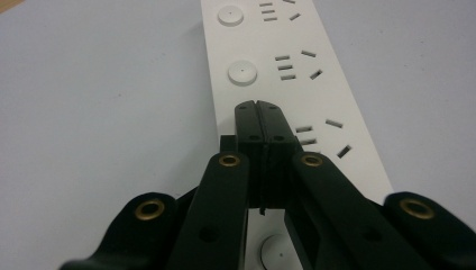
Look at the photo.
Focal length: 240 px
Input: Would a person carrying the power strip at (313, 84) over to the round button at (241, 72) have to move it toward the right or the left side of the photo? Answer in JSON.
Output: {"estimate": "left"}
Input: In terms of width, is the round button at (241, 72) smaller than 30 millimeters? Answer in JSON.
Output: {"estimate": true}
